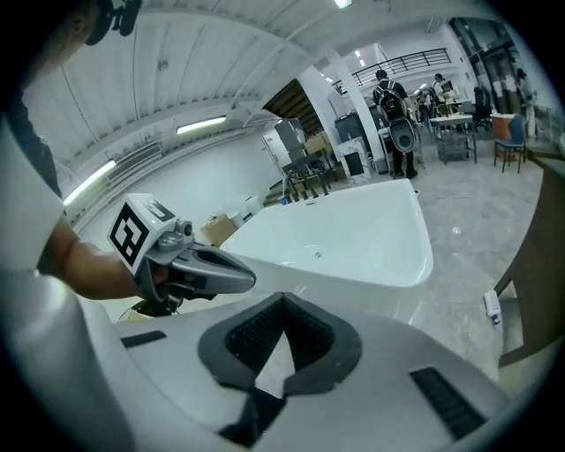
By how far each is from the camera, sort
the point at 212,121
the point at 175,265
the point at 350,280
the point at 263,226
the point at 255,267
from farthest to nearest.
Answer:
the point at 212,121, the point at 263,226, the point at 255,267, the point at 350,280, the point at 175,265

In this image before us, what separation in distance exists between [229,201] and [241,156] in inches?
62.19

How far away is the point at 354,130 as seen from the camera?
7.445ft

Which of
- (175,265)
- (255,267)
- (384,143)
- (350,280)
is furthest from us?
(384,143)

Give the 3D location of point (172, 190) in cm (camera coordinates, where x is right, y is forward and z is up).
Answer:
(-280.4, 268.8, 92.8)

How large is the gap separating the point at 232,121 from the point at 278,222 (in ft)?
12.37

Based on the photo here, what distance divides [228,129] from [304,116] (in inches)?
93.09

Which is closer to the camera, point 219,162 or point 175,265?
point 175,265

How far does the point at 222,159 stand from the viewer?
3539 mm

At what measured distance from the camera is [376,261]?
0.78m

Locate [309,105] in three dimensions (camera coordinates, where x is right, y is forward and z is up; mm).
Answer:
(705, 2996, 3495)

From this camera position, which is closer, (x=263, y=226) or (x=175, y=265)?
(x=175, y=265)

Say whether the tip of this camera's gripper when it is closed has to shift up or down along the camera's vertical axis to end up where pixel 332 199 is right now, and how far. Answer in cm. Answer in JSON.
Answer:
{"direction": "up", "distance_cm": 26.4}

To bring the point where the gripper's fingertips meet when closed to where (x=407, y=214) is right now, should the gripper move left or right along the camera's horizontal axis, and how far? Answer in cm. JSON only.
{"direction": "right", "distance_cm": 58.1}

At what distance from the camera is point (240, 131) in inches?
139.79

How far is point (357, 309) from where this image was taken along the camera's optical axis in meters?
0.45

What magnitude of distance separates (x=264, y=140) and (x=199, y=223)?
146.32 inches

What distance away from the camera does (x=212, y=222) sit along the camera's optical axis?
2769 millimetres

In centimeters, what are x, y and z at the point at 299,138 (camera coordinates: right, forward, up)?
(39.2, 311.6, 235.2)

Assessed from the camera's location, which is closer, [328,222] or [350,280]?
[350,280]

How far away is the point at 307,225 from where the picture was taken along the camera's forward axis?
1.19 m

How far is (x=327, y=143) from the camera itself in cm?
264.6

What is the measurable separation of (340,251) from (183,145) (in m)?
4.42

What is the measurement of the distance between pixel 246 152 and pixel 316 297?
15.466ft

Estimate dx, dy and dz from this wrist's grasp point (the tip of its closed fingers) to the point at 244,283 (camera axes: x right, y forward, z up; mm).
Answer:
(-48, 61, -23)

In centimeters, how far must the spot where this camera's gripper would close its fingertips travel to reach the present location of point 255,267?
73.2

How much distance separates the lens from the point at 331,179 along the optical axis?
303.7cm
